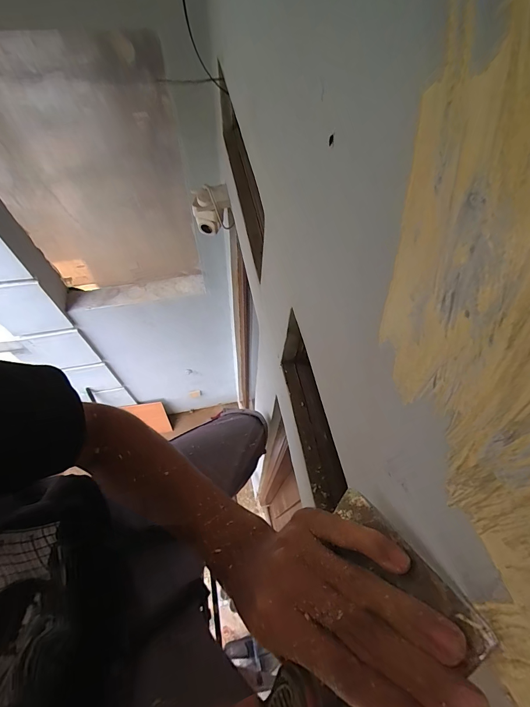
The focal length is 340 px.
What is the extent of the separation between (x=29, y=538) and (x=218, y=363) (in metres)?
1.773

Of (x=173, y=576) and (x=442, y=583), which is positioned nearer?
(x=442, y=583)

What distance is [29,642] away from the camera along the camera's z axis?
293mm

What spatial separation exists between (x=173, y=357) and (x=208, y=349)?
0.199 metres

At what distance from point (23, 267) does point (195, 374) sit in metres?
1.120

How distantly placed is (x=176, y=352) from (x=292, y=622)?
181.1 cm

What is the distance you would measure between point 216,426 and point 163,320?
3.589ft

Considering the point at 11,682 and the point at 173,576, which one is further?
the point at 173,576

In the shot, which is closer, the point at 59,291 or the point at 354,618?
the point at 354,618

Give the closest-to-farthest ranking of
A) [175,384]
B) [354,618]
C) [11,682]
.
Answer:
[354,618], [11,682], [175,384]

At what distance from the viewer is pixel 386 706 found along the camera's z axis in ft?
0.454

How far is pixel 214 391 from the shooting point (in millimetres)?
2407

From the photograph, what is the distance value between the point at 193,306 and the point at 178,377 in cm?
62.4

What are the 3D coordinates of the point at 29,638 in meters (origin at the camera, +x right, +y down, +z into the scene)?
(-0.203, 0.246, 0.291)

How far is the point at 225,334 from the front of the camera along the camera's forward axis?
1.895 m

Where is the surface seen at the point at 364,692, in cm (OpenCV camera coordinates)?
(4.3, 14.5, 14.4)

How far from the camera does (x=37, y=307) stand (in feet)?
4.345

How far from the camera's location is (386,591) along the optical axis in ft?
0.526

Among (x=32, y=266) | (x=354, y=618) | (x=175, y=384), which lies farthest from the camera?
(x=175, y=384)

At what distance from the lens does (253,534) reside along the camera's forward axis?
258mm

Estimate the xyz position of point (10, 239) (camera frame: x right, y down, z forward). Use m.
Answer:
(-0.856, -0.385, 1.131)

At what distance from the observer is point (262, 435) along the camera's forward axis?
0.741 metres

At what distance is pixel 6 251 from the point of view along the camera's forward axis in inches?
42.85
